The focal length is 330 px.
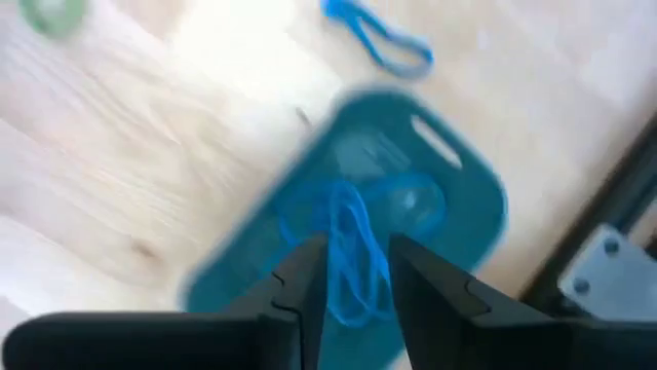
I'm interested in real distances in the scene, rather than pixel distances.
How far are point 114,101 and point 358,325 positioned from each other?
202mm

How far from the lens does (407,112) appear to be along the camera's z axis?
0.166m

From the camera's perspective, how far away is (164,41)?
0.199m

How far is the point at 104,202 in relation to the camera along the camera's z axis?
20.5 centimetres

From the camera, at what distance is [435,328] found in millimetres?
72

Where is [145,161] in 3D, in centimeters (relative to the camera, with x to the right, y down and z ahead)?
(-11.4, -1.5, 20.4)

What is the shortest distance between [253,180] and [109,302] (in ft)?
0.396

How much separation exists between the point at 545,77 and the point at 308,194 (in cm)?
17.3

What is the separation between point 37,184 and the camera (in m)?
0.201

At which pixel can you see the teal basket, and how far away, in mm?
(467, 200), 184 mm

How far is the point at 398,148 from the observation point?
0.209 m

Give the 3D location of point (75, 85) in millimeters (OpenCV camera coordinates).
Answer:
(-153, -61, 197)

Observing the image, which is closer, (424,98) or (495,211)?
(495,211)

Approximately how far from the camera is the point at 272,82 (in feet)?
0.674

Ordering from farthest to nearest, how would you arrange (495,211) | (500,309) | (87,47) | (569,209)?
(569,209)
(87,47)
(495,211)
(500,309)

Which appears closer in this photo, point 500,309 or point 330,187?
point 500,309

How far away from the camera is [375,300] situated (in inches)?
8.05

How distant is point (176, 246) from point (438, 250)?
0.533 feet
